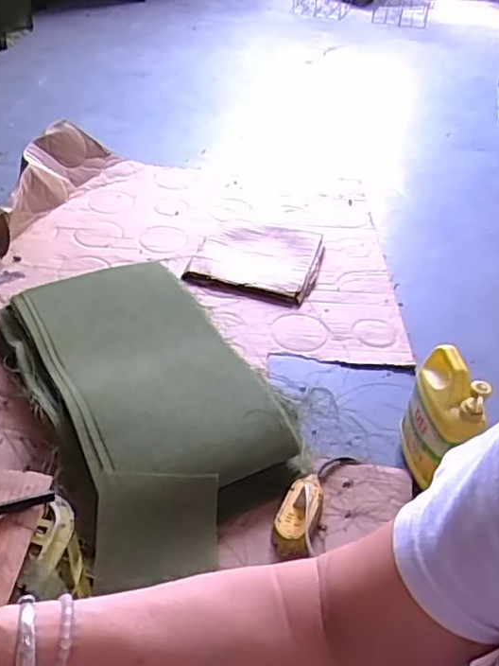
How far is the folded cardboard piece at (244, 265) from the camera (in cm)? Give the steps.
Opposite edges: (197, 246), (318, 273)
Real size ≈ 29.6 cm
Apparent size = √((318 - 197)² + (273 - 246)²) = 124 px
Focal length ≈ 630 px
Distance = focal length · real size / apparent size = 630 · 29.6 / 124 = 150.4 cm
